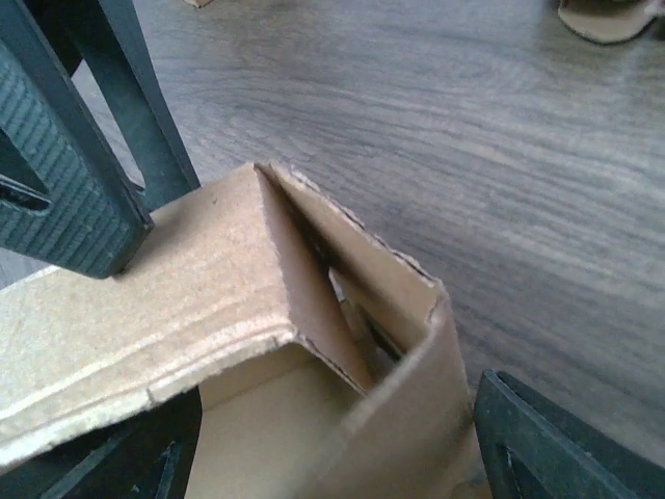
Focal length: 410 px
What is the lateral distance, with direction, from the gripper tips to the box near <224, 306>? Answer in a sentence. The side offset from the fingertips to the box near <224, 306> works out to 0.7 inches to the left.
